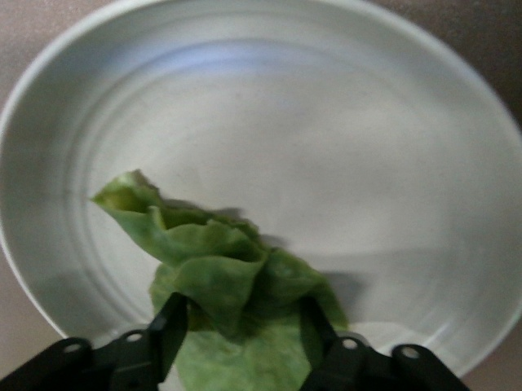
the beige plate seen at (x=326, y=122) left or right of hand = right
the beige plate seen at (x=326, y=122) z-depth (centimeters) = 10.4
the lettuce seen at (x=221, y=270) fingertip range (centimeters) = 6.3
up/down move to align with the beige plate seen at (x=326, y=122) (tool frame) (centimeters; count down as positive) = -9.2
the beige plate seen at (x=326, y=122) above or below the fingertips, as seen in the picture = above
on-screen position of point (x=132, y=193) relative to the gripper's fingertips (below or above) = above
